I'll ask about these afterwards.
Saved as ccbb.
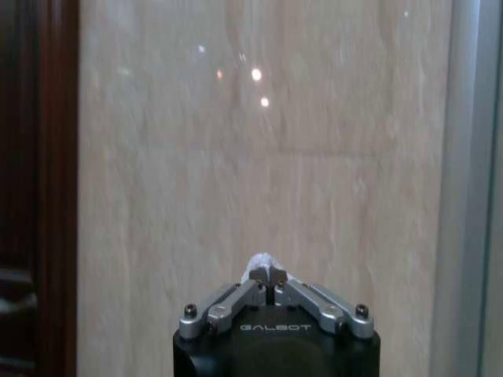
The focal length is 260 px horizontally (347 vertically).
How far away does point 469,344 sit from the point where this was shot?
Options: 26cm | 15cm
26cm

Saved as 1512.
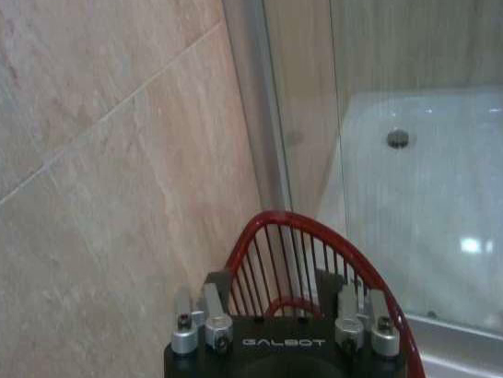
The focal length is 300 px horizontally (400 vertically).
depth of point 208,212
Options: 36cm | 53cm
36cm

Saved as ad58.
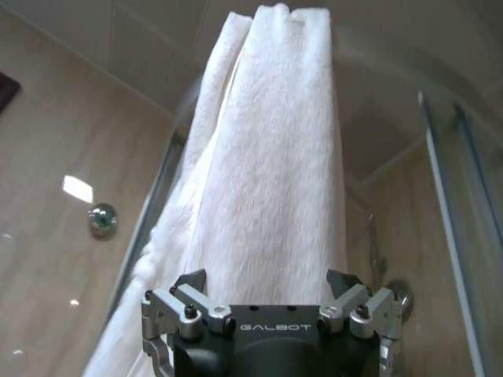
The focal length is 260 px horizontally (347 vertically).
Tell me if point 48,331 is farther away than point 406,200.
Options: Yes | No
No

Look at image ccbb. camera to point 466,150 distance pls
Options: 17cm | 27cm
27cm

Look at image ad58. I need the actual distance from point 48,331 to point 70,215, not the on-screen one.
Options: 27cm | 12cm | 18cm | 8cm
27cm

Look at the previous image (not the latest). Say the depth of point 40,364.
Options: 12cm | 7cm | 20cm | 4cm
20cm

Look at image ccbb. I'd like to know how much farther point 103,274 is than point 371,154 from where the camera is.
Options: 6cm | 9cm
6cm

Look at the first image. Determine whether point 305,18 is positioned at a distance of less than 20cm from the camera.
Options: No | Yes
No

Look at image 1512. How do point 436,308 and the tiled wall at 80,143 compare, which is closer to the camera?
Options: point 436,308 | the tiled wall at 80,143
the tiled wall at 80,143

